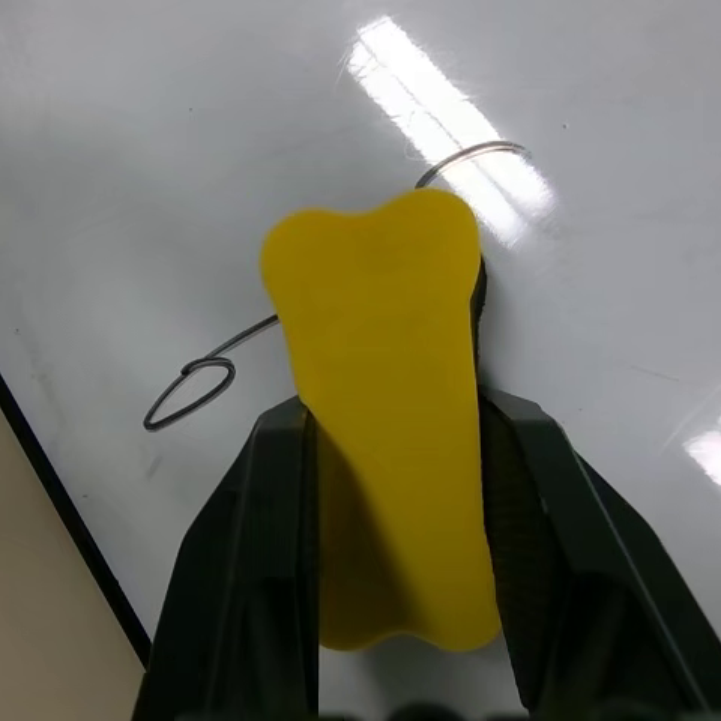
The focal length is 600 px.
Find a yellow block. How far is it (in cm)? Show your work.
Pixel: (370, 289)
Opposite edges: (368, 212), (390, 633)
Span in pixels = √((390 − 368)² + (633 − 212)²) = 422 px
Actual span ≈ 6.3 cm
Depth = focal length × actual span / span in pixels = 600 × 6.3 / 422 = 9.0 cm
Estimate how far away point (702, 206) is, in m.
0.10
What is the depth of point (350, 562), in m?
0.09
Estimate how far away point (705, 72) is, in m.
0.10
